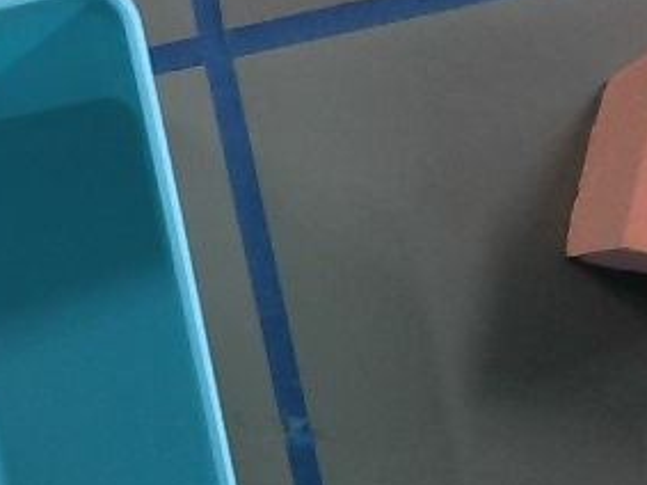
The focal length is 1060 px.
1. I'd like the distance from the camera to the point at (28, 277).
It's about 36.4 cm away.
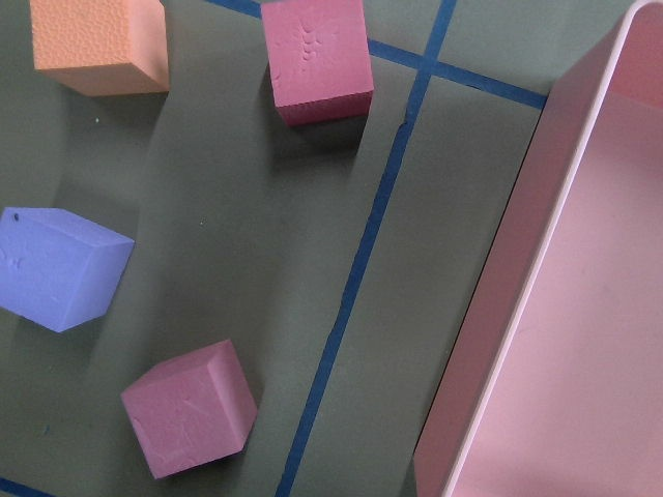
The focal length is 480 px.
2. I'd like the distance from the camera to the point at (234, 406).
It's about 30.6 cm away.
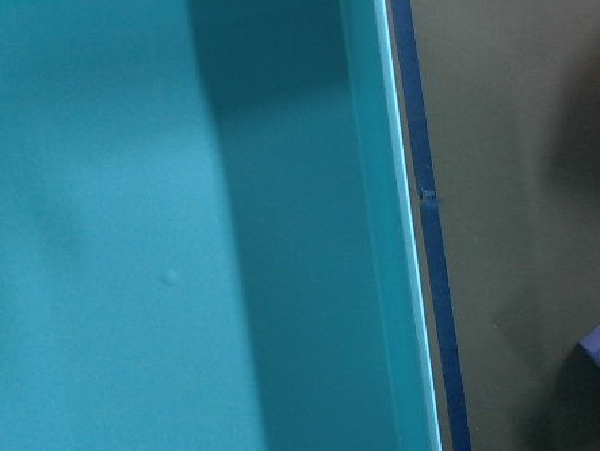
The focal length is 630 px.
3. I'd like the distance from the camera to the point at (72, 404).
It's about 35.2 cm away.
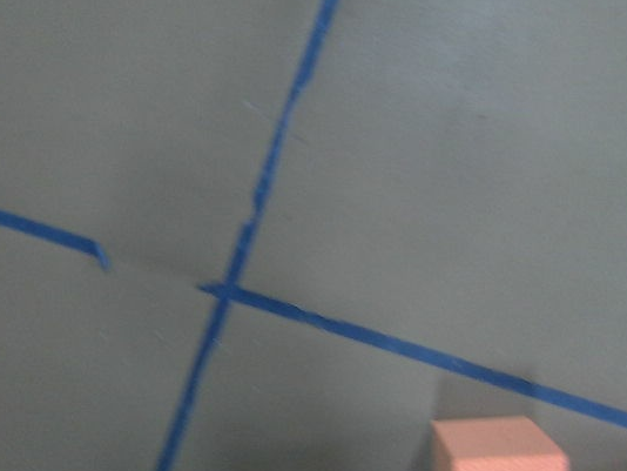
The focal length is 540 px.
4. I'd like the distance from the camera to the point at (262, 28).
It's about 34.6 cm away.
